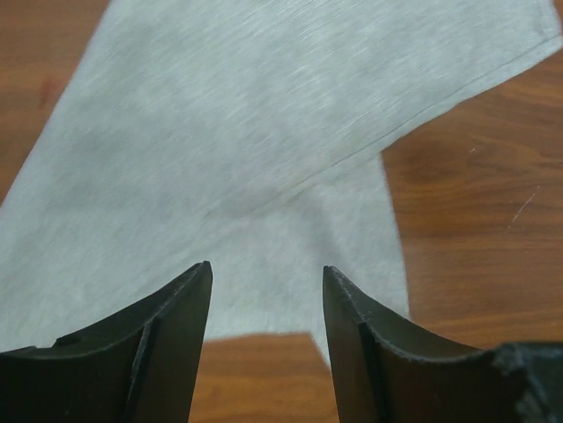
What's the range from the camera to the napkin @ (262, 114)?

about 232 millimeters

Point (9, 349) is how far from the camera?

about 250 millimeters

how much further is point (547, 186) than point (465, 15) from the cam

about 35 millimeters

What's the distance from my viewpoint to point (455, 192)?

about 259 millimeters

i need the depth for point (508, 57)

about 241 millimeters

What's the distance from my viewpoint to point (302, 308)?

about 268 millimeters

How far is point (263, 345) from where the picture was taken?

about 272 millimeters

